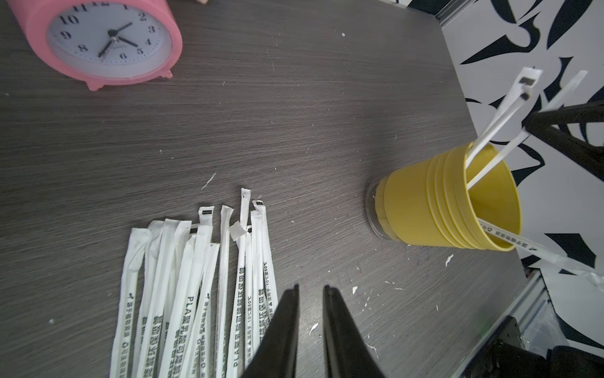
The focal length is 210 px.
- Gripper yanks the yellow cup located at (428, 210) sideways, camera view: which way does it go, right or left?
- Left
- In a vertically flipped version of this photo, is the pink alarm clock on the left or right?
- Left
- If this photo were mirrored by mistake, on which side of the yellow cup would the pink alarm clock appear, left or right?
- Right
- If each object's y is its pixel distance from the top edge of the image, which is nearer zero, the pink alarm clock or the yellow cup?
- The pink alarm clock
